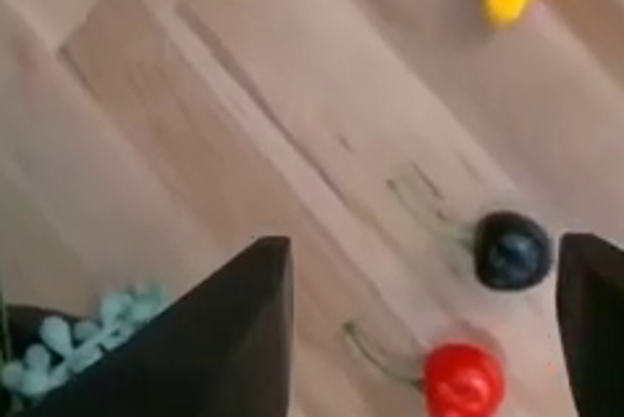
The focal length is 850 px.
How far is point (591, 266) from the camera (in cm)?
9.4
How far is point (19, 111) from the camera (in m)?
0.304
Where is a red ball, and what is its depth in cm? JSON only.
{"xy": [462, 381], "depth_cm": 25.9}
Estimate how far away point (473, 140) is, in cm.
26.7
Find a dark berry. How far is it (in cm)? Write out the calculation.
Location: (512, 253)
Edge pixels: (513, 213), (513, 292)
Apparent size = 292 − 213 = 79 px
Physical size ≈ 2.3 cm
Distance = focal length × physical size ÷ apparent size = 850 × 2.3 ÷ 79 = 24.7 cm
